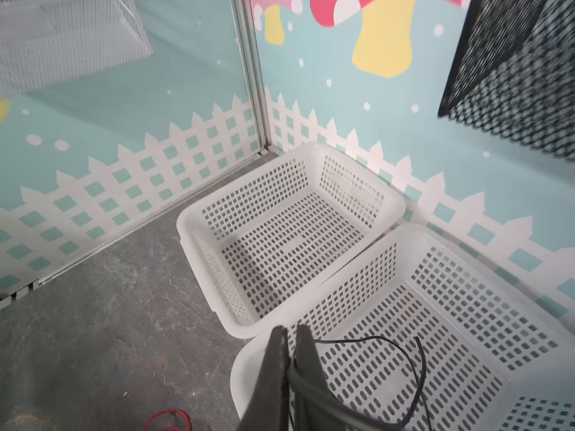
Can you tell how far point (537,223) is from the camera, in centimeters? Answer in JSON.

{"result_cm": 32.3}

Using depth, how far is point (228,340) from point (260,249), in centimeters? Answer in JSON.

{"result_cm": 16.6}

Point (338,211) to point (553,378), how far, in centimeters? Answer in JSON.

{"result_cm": 38.3}

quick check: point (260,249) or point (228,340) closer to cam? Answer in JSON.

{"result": "point (228,340)"}

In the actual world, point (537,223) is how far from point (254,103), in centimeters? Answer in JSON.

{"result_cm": 64.5}

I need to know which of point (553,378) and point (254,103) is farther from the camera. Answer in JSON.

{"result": "point (254,103)"}

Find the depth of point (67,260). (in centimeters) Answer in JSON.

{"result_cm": 59.9}

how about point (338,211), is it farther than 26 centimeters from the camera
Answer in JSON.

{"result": true}

